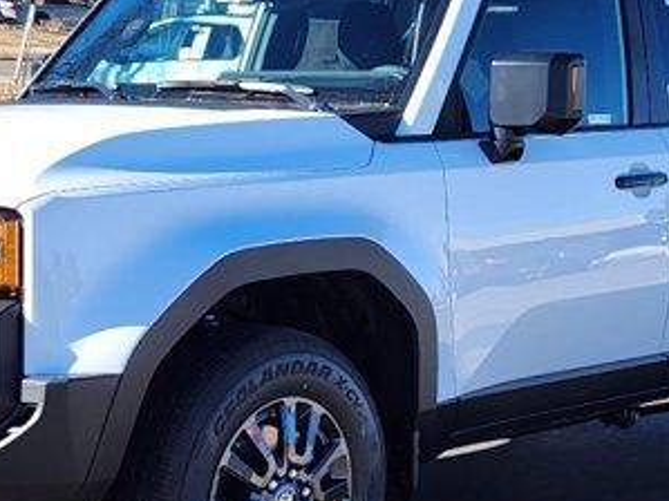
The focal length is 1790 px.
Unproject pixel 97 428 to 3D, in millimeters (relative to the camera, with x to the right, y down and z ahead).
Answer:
(-554, 415, 4165)

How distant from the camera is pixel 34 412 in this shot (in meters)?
4.10

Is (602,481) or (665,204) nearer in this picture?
(665,204)

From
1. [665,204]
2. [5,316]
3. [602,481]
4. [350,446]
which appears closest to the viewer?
[5,316]

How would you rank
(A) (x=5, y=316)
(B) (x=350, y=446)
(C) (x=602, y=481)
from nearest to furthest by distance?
(A) (x=5, y=316), (B) (x=350, y=446), (C) (x=602, y=481)

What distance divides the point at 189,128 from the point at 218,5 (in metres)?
1.36

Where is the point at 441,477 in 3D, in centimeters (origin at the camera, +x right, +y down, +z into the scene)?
(41, 88, 692)

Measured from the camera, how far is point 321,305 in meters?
5.07

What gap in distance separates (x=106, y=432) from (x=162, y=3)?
7.25 ft

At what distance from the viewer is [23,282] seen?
4099mm

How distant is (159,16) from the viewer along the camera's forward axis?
595 cm

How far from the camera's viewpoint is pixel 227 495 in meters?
4.61

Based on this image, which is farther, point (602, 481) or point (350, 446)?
point (602, 481)

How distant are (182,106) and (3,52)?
3777 cm

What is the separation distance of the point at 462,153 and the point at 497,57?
0.37 m

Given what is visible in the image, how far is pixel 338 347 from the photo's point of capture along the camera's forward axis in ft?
16.9

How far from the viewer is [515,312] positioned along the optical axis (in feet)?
17.3

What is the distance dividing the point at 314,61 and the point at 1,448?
184 cm

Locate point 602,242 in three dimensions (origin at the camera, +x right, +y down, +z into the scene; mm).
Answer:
(824, -24, 5551)

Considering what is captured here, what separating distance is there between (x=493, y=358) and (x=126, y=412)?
1403 mm

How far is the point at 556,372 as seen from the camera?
5.51 metres

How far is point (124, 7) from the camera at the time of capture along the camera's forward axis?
616 cm

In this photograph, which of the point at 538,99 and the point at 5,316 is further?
the point at 538,99
